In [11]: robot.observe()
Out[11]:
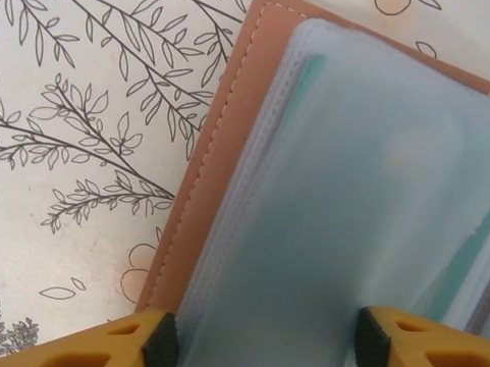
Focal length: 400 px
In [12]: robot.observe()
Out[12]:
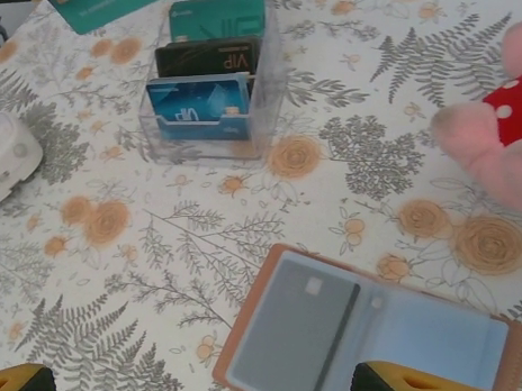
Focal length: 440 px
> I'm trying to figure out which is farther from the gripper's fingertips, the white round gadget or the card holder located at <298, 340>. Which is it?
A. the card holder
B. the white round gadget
B
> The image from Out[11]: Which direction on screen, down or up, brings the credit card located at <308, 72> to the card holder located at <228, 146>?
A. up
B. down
B
